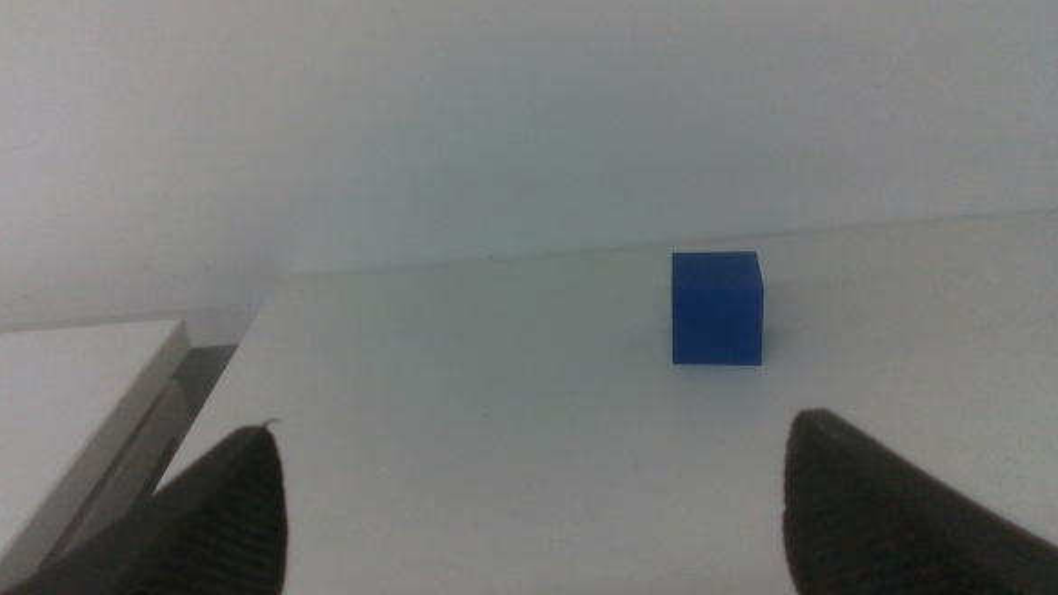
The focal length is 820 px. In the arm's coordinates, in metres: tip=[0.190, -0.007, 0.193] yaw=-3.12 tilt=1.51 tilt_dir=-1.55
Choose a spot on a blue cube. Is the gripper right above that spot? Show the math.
Blue cube: pixel (720, 306)
Spot straight below the gripper: below the image
Offset right in the image ~ 0.109 m
Offset up in the image ~ 0.318 m
Image right, in the arm's axes = (cos(yaw), sin(yaw)) = (cos(-3.12), sin(-3.12)) = (-1.000, -0.022)
Image up, in the arm's axes = (-sin(yaw), cos(yaw)) = (0.022, -1.000)
Move = offset right * image right + offset up * image up = 0.109 * (-1.000, -0.022) + 0.318 * (0.022, -1.000) = (-0.102, -0.320) m
Target = tip + move = (0.190, -0.007) + (-0.102, -0.320) = (0.088, -0.327) m
Distance to move = sqrt((-0.102)**2 + (-0.320)**2) = 0.336 m
Lined up (within 0.02 m)? 0.336 >= 0.02, so no
